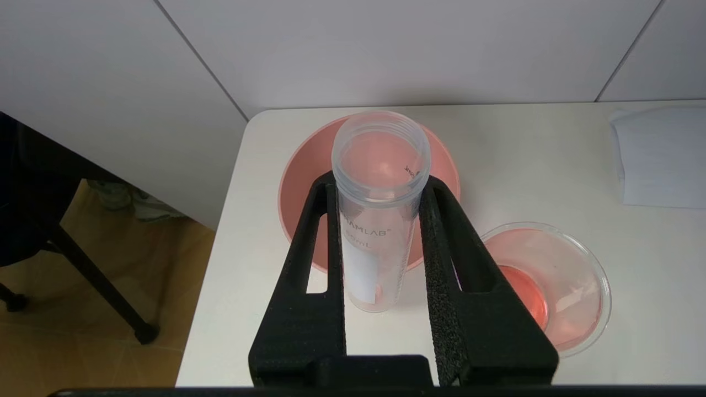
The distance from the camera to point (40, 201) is eighty-four centimetres.
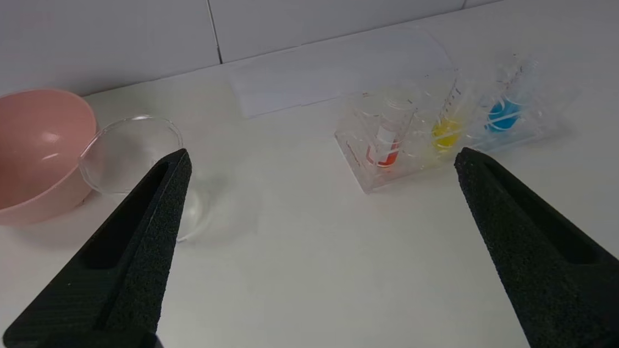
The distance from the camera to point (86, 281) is seven centimetres.
